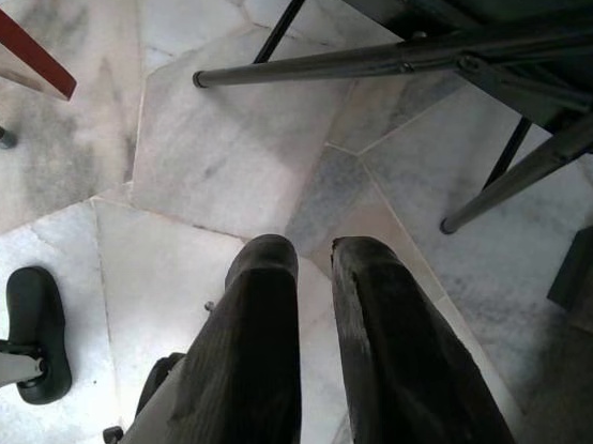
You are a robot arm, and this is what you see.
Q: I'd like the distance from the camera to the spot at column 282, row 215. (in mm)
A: 664 millimeters.
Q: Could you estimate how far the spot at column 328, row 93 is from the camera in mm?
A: 673 millimeters.
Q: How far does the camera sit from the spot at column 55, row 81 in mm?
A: 367 millimeters.
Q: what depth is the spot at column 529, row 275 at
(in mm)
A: 688 millimeters.
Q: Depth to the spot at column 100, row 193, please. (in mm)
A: 645 millimeters.
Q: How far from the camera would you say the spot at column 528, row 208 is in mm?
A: 688 millimeters.
